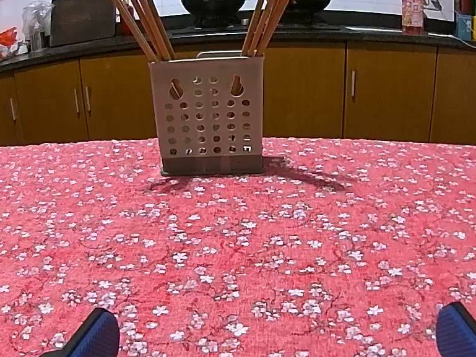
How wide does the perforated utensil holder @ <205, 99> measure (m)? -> 0.13m.
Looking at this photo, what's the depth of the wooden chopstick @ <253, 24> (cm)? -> 38cm.
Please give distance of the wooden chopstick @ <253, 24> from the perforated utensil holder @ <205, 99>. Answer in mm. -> 102mm.
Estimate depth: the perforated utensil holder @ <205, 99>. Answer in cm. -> 42cm.
